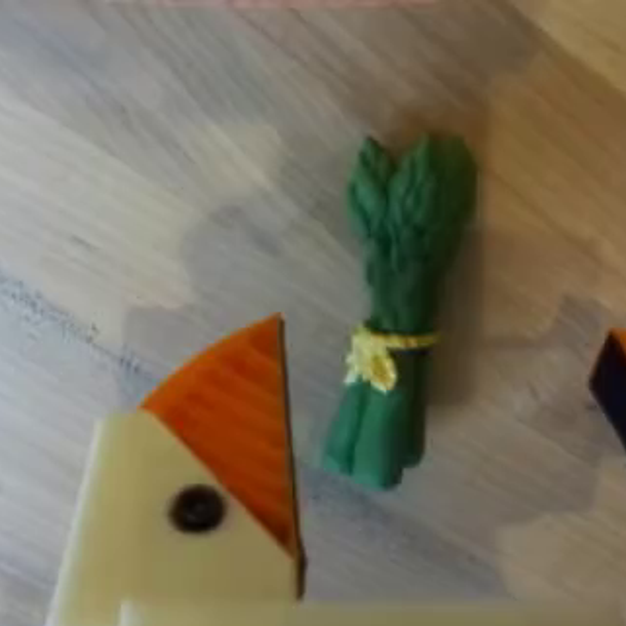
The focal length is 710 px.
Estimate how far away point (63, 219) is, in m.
0.208
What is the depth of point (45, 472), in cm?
22.5
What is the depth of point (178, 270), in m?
0.212
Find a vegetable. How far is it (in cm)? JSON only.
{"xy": [396, 303], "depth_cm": 19.1}
